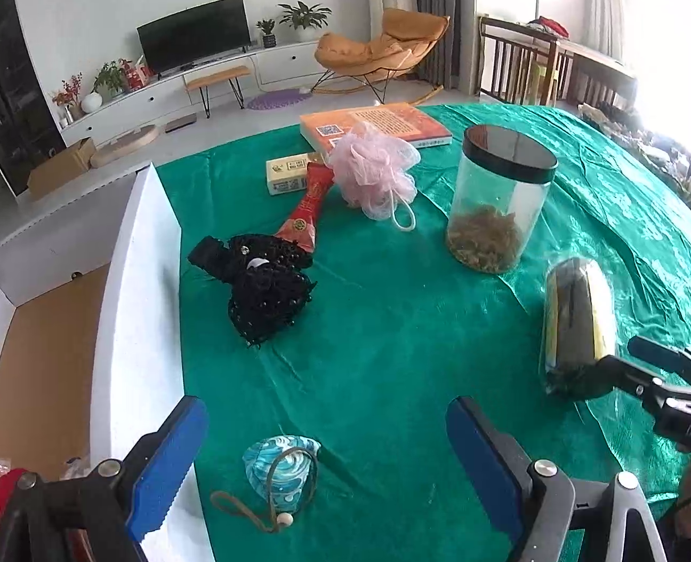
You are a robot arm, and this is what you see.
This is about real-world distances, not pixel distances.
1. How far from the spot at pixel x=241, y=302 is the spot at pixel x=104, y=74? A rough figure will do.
About 298 centimetres.
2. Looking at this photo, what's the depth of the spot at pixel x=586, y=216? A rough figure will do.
About 36 centimetres.
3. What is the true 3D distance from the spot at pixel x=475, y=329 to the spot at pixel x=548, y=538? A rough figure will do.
About 23 centimetres.
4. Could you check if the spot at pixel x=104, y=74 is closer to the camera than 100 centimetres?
No.
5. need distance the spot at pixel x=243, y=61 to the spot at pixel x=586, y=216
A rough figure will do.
About 268 centimetres.
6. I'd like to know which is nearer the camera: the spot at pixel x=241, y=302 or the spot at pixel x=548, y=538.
The spot at pixel x=548, y=538.
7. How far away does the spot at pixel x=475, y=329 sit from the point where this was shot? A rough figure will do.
About 26 centimetres.
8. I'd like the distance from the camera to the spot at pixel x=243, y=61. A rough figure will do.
About 212 centimetres.
